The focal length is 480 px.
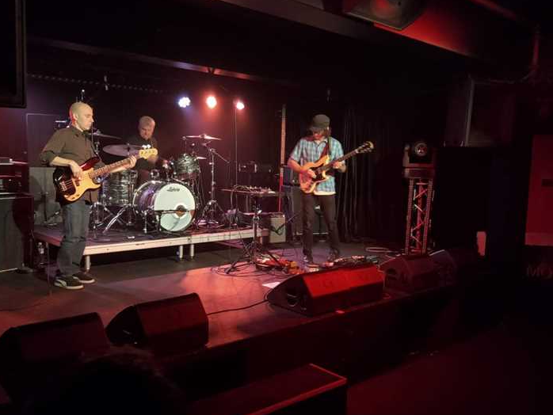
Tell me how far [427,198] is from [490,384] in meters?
4.04

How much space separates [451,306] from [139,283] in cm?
339

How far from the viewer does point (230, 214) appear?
8090 mm

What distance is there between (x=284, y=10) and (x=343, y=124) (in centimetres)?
521

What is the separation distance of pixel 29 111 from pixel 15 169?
74.6 inches

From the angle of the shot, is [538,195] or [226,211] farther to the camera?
[226,211]

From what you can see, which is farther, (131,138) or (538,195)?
(131,138)

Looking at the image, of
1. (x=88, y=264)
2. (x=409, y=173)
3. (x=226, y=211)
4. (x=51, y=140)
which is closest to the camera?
(x=51, y=140)

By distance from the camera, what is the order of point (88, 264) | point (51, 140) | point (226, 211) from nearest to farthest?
point (51, 140) → point (88, 264) → point (226, 211)

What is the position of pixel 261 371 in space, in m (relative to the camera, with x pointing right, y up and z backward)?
(-0.11, -1.22, -3.52)

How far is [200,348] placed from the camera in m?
3.08

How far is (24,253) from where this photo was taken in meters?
6.10

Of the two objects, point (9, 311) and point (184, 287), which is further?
point (184, 287)

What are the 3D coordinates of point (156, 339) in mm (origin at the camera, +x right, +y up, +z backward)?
(-716, -787, -2825)

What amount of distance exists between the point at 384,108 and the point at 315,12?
187 inches

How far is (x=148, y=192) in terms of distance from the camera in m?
6.98

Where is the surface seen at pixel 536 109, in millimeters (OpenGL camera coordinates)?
(2790, 1048, -5121)

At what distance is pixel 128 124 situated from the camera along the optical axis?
8840 mm

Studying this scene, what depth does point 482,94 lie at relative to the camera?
6421 mm

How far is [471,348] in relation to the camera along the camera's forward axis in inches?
176

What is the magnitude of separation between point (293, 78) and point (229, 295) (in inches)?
172

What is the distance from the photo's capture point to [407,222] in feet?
24.2

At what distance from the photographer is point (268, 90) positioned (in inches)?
371
